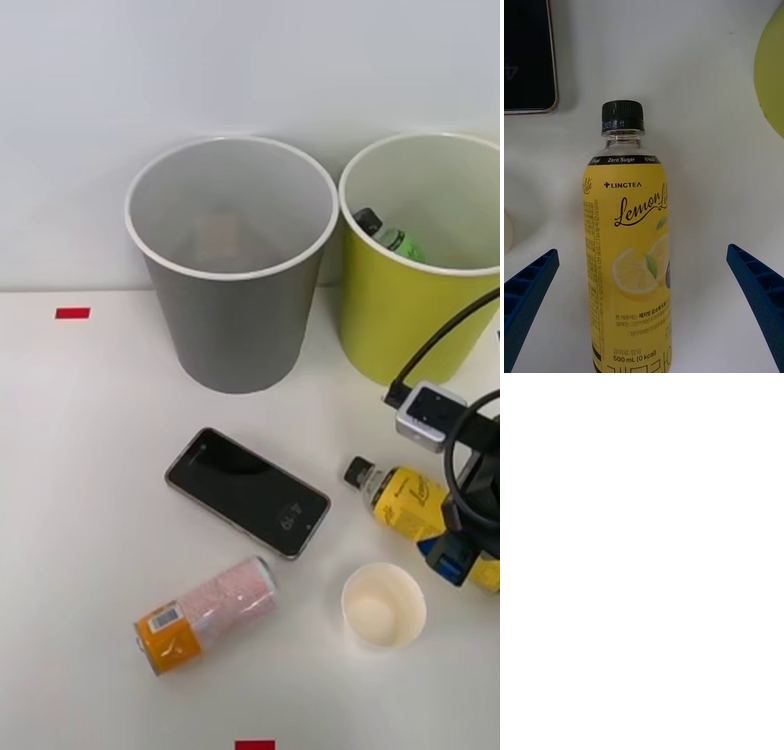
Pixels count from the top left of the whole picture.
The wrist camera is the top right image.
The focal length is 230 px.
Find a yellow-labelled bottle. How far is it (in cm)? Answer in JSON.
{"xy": [629, 257], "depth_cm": 14.7}
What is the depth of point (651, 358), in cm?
15.6
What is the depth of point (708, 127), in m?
0.216
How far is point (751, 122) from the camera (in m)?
0.223
